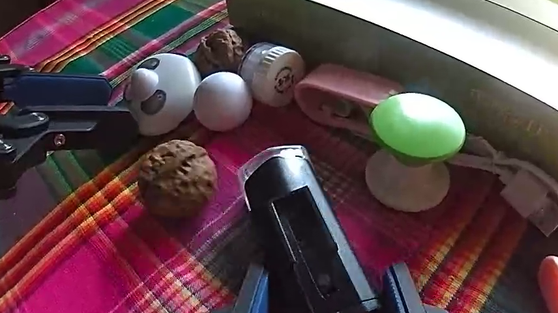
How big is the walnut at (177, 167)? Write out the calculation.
Actual size ≈ 2.9 cm
Edges: (177, 140), (177, 217)
Size in pixels = 217 - 140 = 77 px
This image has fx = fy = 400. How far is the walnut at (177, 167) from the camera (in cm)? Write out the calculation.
Depth = focal length × actual size / size in pixels = 400 × 2.9 / 77 = 15.1 cm
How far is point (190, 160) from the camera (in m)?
0.142
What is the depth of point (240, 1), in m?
0.212
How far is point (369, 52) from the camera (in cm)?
17.6
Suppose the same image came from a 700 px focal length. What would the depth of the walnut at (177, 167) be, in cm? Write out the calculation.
Depth = focal length × actual size / size in pixels = 700 × 2.9 / 77 = 26.4 cm
